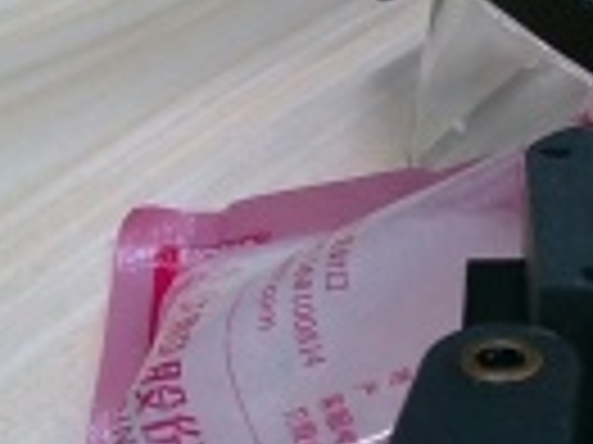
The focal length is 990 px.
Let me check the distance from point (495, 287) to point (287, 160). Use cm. around 16.4 centimeters
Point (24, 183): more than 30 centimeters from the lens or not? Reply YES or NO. NO
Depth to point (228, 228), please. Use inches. around 9.1 inches
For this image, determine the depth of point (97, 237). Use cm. around 23.7 centimeters
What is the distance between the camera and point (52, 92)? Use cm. around 26.5 centimeters
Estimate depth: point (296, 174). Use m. around 0.251 meters
